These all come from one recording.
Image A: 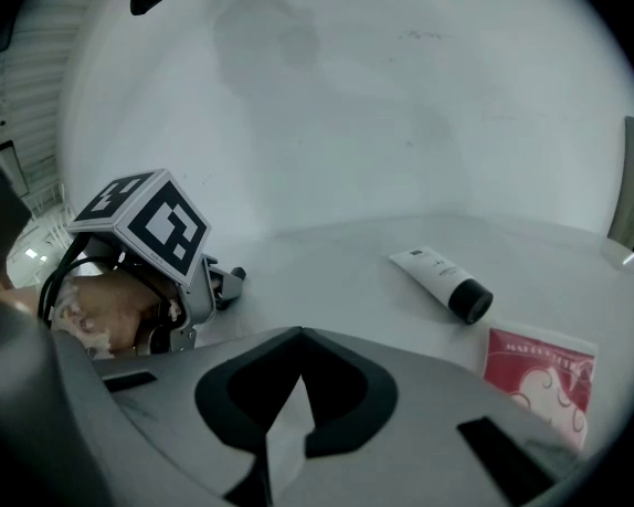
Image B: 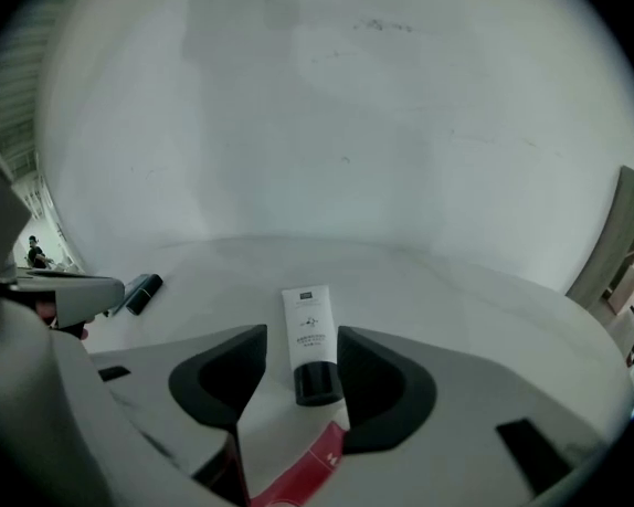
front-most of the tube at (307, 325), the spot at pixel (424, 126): The tube at (307, 325).
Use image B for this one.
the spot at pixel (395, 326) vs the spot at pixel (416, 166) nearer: The spot at pixel (395, 326).
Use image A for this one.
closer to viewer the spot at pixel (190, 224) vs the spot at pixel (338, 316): The spot at pixel (190, 224).
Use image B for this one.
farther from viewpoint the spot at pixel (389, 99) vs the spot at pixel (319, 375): The spot at pixel (389, 99).
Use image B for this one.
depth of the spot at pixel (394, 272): 8.0 in.
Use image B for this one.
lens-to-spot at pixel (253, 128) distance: 7.6 in.
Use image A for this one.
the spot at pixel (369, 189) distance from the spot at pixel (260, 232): 10.0 in.
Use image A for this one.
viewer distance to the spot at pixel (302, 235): 13.0 in.
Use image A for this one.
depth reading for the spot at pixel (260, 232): 14.7 in.
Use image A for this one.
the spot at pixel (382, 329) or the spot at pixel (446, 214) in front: The spot at pixel (382, 329).
